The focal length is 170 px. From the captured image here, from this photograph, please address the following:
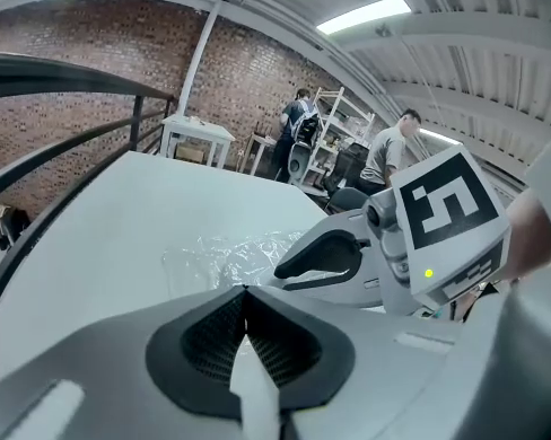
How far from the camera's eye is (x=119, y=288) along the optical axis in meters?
0.127

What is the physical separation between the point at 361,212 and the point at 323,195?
2.979 meters

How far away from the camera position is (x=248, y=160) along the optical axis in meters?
2.829

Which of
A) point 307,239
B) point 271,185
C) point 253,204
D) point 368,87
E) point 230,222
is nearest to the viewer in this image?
point 307,239

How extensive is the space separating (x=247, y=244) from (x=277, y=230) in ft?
0.305

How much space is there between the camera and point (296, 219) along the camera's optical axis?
44.1 centimetres

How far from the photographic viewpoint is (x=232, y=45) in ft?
5.509

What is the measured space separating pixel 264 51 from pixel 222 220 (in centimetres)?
301.0

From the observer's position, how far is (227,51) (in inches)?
67.29

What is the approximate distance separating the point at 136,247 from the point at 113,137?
9.888ft

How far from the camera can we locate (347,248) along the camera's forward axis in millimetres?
174

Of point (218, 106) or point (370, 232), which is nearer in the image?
point (370, 232)

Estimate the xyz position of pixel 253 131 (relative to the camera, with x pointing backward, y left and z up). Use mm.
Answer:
(-2606, 337, 1489)

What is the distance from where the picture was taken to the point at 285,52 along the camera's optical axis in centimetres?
199.0

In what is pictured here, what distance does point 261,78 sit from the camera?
7.005 ft

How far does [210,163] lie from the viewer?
6.413 feet

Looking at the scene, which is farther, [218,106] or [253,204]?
[218,106]

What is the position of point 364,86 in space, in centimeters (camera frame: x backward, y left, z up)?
(-270.6, -188.8, 259.1)

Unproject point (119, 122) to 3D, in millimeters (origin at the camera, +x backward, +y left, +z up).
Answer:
(-564, 793, 501)

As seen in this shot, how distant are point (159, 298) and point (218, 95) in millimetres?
2827

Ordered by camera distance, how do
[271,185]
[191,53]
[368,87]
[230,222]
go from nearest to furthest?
[230,222], [271,185], [191,53], [368,87]

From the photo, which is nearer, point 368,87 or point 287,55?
point 287,55

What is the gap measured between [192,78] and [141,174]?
242.8 centimetres
